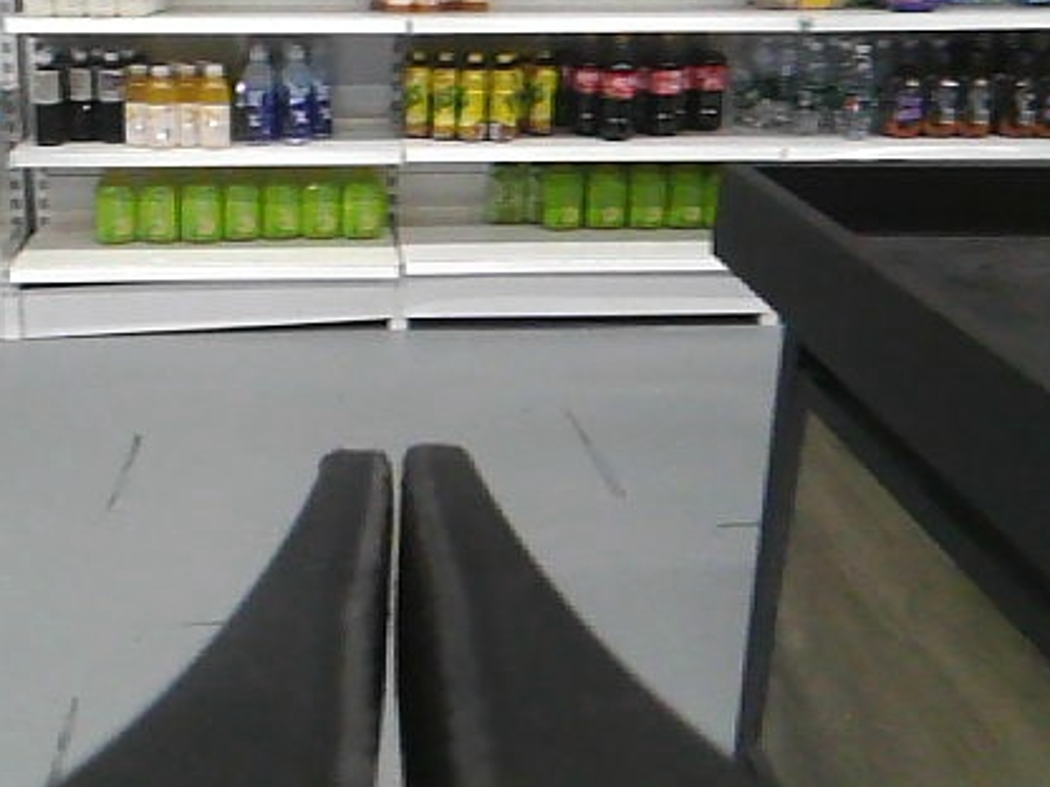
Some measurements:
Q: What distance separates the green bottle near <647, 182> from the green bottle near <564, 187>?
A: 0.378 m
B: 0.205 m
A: B
